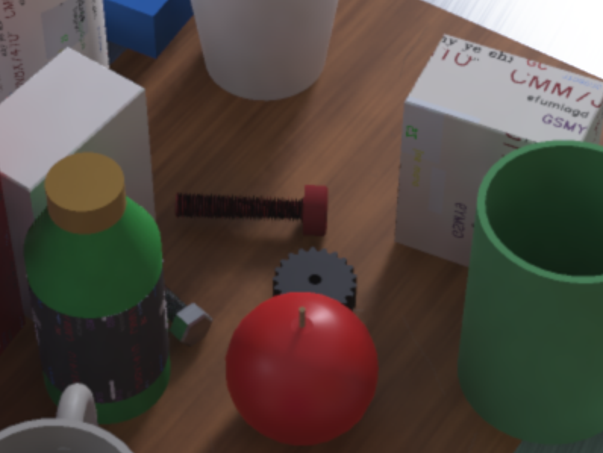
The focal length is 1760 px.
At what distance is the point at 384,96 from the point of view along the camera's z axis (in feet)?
2.820

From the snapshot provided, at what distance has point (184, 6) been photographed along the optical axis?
0.882 m

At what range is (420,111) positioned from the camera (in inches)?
28.76

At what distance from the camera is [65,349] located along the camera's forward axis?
69.7 centimetres

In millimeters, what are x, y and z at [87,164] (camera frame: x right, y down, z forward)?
(-81, -23, 664)

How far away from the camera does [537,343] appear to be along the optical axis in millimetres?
682

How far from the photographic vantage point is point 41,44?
2.545 feet

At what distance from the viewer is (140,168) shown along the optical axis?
0.760m

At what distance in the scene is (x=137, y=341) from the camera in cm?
69.9

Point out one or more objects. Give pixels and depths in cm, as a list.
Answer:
- bolt (187, 320): 74.9 cm
